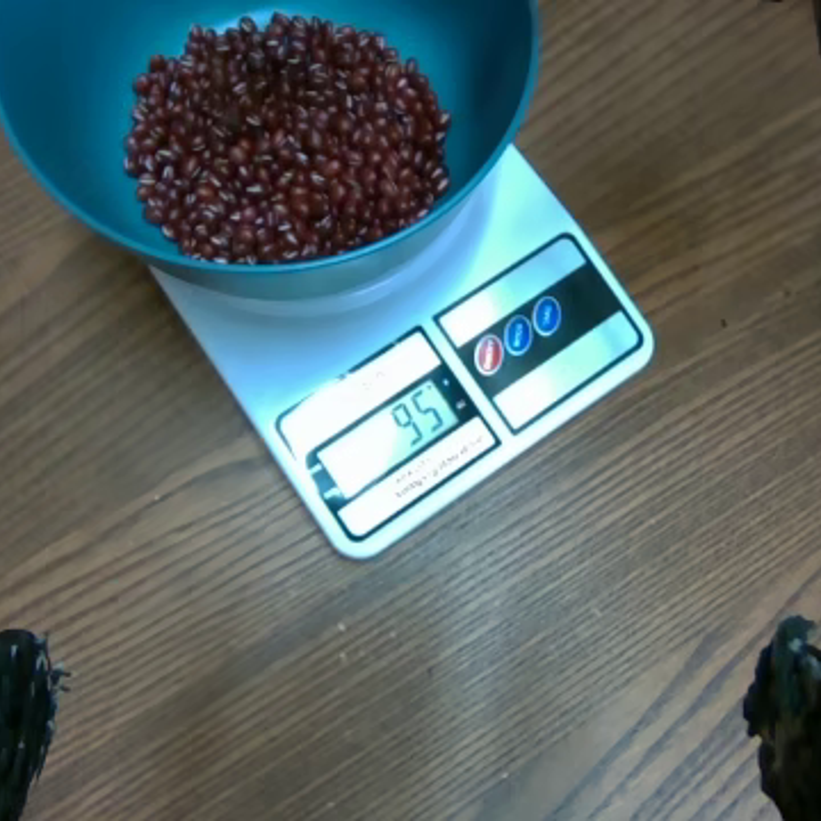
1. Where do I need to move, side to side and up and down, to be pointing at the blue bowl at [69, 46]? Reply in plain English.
Depth aside, aligning with the blue bowl needs a move of 11.6 cm left and 7.4 cm up.
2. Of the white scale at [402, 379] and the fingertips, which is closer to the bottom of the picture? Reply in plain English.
The fingertips are closer to the bottom edge than the white scale at [402, 379].
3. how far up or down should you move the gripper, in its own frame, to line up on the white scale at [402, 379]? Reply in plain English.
The TCP, moving up or down in the gripper frame to center on the white scale at [402, 379], needs to go 4.1 cm down.
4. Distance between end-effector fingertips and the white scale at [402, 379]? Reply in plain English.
The white scale sits 19.4 cm from the gripper's fingertips.
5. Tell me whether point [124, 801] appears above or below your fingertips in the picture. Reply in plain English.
Point [124, 801] appears below the fingertips in the picture.
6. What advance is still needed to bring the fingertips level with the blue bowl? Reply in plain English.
To be level with the blue bowl, the gripper must still advance 20.5 cm.
